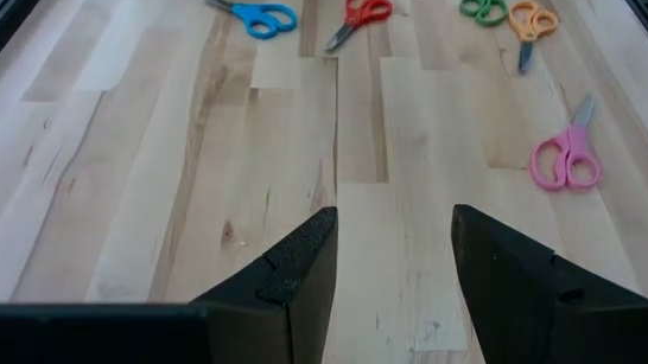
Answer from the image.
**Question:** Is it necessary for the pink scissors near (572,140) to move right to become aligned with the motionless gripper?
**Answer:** no

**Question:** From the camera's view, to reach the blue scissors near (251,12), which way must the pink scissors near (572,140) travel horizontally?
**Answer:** left

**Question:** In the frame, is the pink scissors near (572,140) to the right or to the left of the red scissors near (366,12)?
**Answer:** right

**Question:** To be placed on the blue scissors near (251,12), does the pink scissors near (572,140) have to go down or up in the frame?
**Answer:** up

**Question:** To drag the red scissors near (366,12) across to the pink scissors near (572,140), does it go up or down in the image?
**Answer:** down

